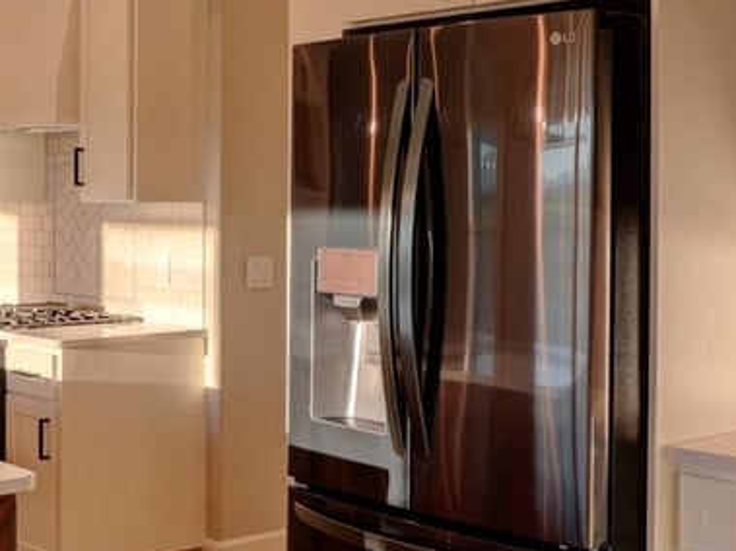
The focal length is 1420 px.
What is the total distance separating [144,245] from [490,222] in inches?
103

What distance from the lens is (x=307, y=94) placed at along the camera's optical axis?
3237mm

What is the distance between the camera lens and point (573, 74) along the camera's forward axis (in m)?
2.72

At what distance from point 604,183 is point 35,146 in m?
3.49

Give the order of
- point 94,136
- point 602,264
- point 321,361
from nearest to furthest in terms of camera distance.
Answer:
1. point 602,264
2. point 321,361
3. point 94,136

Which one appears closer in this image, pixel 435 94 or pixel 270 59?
pixel 435 94

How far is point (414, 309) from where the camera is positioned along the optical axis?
2980 mm

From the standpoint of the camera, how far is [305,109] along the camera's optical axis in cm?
325

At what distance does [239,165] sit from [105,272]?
85cm

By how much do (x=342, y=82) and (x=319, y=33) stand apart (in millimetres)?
357

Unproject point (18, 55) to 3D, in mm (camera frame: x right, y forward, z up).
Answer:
(-1315, 5236, 828)

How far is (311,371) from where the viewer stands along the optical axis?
3.28 metres

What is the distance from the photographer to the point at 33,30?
17.0ft

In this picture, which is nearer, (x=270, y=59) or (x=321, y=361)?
(x=321, y=361)

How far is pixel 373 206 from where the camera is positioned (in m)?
3.07

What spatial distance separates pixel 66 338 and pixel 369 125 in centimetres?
191

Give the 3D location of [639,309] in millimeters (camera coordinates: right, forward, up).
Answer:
(519, 2791, -63)

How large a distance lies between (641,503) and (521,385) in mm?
318

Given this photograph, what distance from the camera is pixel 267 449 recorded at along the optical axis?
512 centimetres

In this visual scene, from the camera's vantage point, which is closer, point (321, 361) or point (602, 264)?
point (602, 264)

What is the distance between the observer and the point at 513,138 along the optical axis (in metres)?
2.81

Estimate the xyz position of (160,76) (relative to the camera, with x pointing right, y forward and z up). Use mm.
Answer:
(-715, 4818, 684)

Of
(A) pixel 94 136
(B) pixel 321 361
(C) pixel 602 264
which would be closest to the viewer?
(C) pixel 602 264
